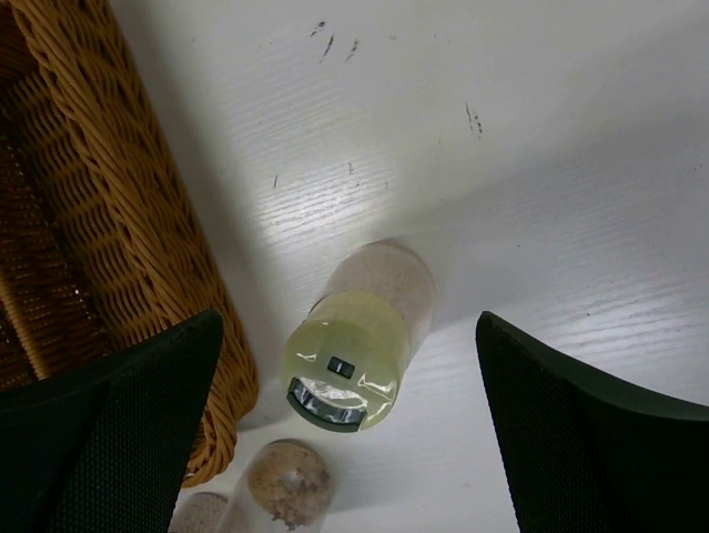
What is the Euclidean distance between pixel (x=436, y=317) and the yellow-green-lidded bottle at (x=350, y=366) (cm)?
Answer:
11.0
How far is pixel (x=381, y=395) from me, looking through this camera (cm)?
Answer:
15.9
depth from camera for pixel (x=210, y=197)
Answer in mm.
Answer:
271
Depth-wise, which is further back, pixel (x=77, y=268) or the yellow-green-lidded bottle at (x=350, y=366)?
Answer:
pixel (x=77, y=268)
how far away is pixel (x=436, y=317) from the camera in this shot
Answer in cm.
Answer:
25.6
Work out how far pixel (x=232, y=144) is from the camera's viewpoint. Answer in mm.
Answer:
260
